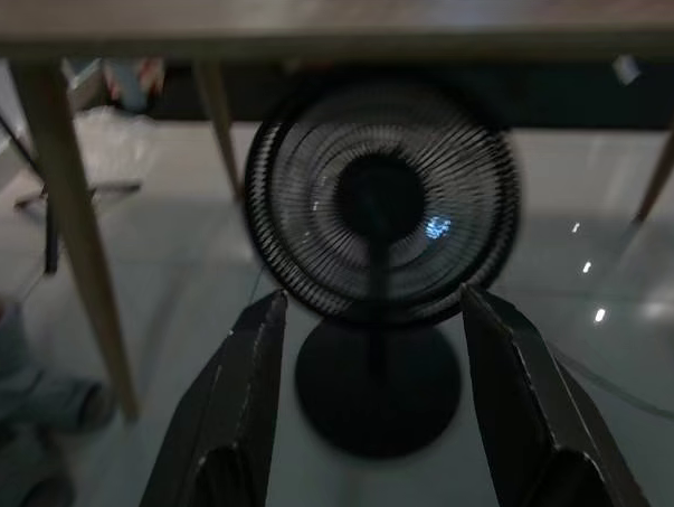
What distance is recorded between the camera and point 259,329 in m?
0.09

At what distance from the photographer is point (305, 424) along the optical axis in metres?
0.90

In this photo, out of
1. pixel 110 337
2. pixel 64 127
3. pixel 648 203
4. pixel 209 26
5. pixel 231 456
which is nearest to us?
pixel 231 456

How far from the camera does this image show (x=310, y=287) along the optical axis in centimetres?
64.0

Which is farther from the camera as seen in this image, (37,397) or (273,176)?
(37,397)

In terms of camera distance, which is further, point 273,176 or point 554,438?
point 273,176

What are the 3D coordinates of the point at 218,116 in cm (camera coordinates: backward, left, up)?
(-109.6, 28.3, 32.6)

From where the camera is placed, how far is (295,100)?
1.770 feet

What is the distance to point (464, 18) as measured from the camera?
0.34 metres

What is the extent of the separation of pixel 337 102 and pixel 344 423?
23.76 inches

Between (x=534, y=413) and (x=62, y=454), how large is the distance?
1.02 m

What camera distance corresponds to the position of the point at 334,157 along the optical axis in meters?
0.57

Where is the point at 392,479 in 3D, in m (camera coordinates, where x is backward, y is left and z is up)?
(-0.820, -0.099, -0.402)

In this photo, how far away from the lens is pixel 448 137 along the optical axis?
0.54m

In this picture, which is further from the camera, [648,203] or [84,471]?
[648,203]

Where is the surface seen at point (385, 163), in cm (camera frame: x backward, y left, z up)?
(-56.9, -6.0, 11.1)

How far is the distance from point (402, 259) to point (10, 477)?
81.8 centimetres

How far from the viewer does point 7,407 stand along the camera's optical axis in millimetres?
900

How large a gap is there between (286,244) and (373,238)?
0.12 meters

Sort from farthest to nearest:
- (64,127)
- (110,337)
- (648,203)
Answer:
(648,203), (110,337), (64,127)

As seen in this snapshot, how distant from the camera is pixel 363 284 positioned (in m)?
0.63

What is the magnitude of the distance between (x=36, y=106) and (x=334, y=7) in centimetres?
35.8

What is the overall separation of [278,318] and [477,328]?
0.04 meters
